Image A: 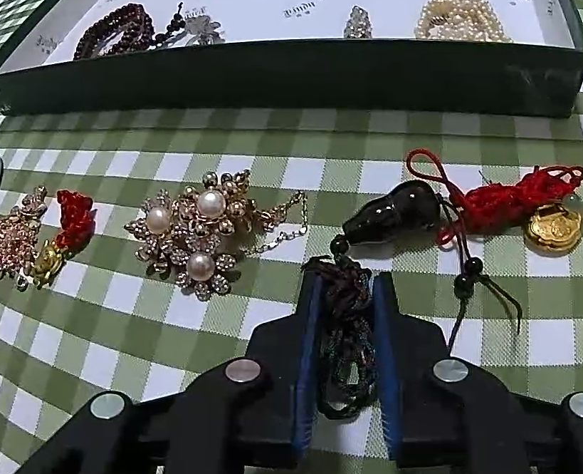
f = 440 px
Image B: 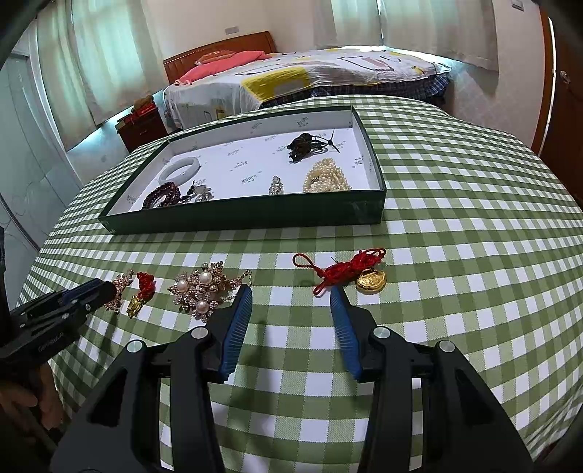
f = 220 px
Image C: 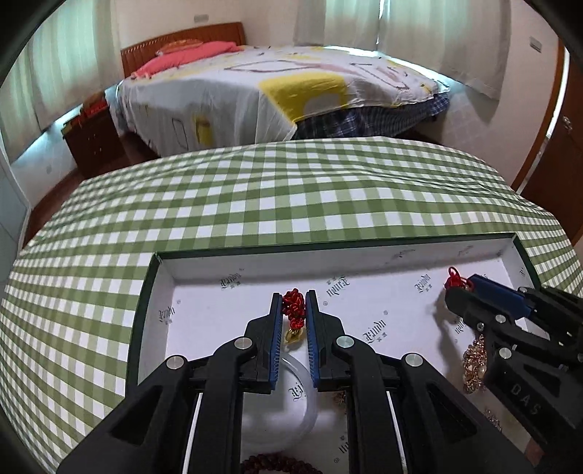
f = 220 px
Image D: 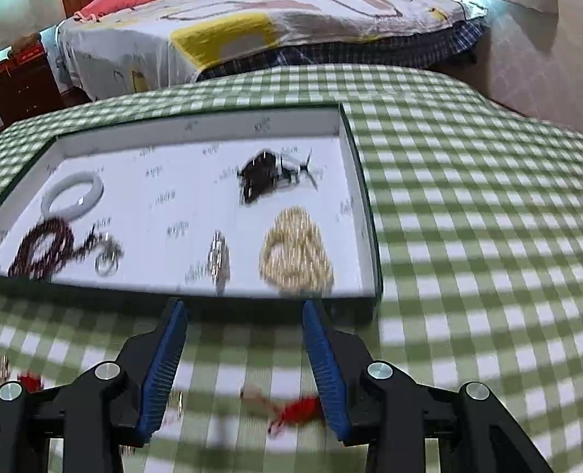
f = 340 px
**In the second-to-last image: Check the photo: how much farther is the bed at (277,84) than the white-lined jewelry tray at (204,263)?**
6.5 in

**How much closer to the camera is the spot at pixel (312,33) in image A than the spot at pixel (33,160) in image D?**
3.0 in

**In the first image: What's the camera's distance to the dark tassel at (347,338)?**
4.7 in

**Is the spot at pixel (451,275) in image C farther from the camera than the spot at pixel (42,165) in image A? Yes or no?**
No

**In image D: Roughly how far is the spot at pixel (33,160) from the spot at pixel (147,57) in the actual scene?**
16.6 in

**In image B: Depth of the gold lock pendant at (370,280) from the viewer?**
5.4 in

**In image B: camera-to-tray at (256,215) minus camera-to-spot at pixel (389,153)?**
-2.5 in

